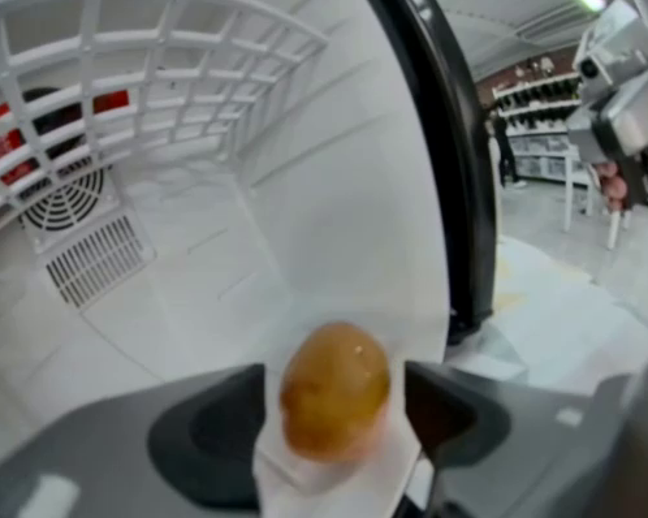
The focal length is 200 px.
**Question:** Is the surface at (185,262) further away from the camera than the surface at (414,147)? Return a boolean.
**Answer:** True

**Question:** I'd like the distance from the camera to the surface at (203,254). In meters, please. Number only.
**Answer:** 0.192

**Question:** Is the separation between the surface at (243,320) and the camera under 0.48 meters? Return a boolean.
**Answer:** True

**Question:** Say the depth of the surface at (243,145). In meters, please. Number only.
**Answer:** 0.188

